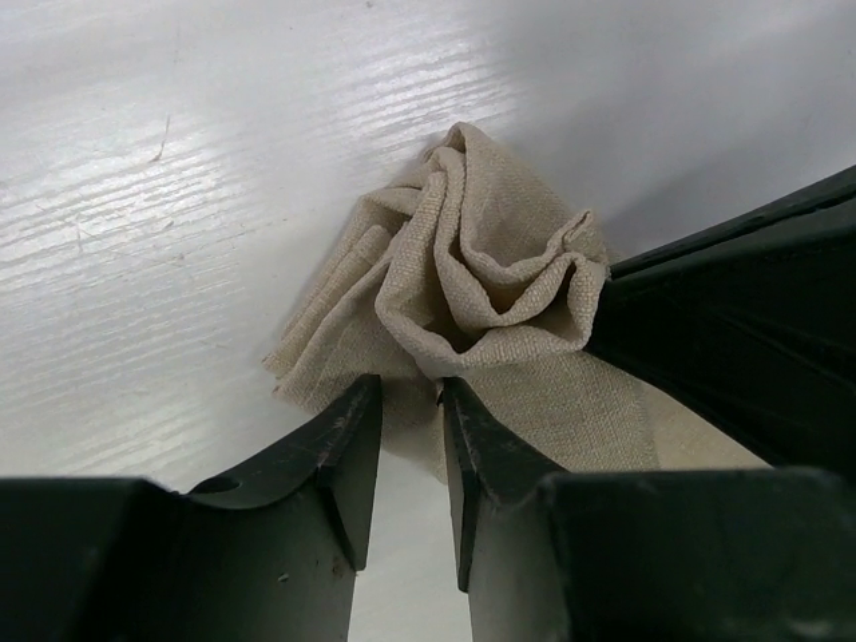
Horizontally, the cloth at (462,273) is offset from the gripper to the right.
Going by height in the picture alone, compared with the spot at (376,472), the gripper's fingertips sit higher.
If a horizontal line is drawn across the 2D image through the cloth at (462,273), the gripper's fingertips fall below it.
